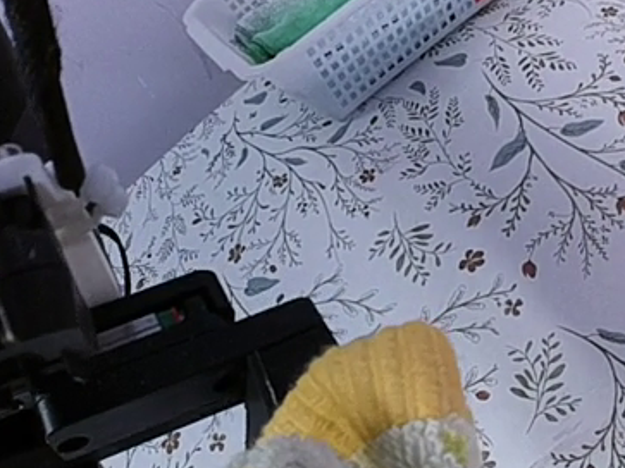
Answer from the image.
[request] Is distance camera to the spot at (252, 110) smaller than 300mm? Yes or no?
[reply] No.
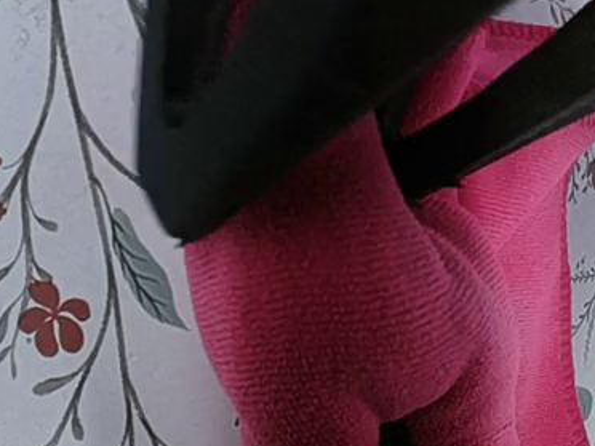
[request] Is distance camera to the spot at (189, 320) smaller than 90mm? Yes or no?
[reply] No.
